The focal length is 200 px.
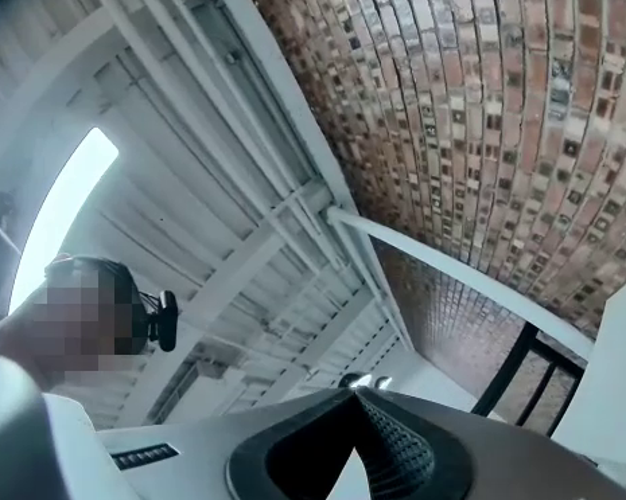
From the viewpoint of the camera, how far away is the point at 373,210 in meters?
1.716

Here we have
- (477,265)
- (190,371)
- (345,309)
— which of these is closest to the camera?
(477,265)

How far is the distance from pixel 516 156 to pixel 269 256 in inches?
78.44

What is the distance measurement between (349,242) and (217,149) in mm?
1540

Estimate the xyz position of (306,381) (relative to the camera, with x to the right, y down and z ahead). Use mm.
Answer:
(-186, 2148, 2966)

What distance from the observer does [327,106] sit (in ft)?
3.926

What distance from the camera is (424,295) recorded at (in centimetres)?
210.5

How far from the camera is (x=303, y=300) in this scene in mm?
3028

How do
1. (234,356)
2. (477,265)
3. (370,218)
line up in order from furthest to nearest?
(234,356) → (370,218) → (477,265)

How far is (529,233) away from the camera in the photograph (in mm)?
618

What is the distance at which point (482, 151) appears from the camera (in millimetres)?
626

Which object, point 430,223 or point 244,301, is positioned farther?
point 244,301

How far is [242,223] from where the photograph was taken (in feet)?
7.194

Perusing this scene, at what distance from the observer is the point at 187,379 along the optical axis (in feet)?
6.932

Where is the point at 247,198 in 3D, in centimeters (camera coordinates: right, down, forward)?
(-67.3, -53.1, 210.9)

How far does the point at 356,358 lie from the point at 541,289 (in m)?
4.688

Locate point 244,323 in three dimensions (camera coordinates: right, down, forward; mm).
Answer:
(-932, 936, 2581)

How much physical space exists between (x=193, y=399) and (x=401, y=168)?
10.571ft

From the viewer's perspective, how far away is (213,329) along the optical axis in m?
2.368

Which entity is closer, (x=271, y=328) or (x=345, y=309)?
(x=271, y=328)

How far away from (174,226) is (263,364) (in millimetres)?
2403

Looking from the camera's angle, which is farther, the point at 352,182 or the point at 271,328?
the point at 271,328

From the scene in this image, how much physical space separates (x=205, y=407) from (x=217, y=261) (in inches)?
78.03
